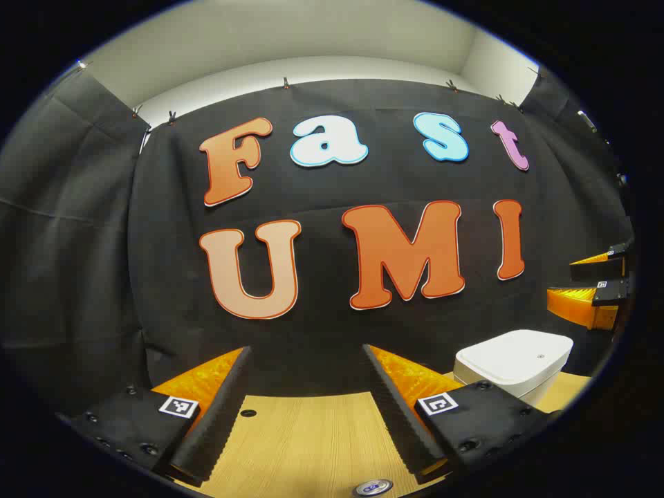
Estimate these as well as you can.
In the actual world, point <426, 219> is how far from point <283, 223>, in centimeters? 39.3 centimeters
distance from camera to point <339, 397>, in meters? 0.525 meters
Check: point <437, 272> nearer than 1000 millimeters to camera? Yes
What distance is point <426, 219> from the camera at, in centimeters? 58.3 centimeters
